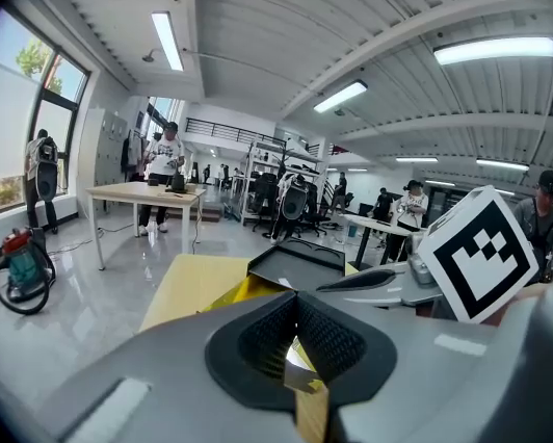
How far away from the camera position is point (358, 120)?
9.67 meters

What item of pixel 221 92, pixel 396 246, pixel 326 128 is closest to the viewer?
pixel 396 246

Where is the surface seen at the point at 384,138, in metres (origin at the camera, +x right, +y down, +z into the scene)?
(9.266, -7.400, 10.944)

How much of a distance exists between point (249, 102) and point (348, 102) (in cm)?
708.2

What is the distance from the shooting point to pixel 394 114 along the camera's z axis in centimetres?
745.4

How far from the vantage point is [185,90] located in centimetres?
817.3

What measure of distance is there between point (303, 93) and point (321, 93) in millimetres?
1150

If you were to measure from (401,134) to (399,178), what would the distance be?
584.6 centimetres

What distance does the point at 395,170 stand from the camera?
45.091 ft

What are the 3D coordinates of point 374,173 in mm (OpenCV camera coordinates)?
(10769, -5446, 14971)

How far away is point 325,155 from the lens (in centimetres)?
1353.8

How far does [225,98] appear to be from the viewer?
31.533ft

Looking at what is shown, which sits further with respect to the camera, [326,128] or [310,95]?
[326,128]

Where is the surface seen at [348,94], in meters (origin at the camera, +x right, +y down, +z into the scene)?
(3.281, -6.197, 5.819)

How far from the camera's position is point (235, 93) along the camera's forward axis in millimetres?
9109

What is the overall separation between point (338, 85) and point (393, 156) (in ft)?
34.63

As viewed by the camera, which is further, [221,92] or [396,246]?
[221,92]

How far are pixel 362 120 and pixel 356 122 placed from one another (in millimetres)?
675

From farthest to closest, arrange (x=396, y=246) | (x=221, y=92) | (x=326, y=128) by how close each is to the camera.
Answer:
(x=326, y=128)
(x=221, y=92)
(x=396, y=246)

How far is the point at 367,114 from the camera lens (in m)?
8.66

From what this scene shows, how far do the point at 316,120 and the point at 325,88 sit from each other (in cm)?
398.5

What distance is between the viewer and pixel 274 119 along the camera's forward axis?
11246 millimetres
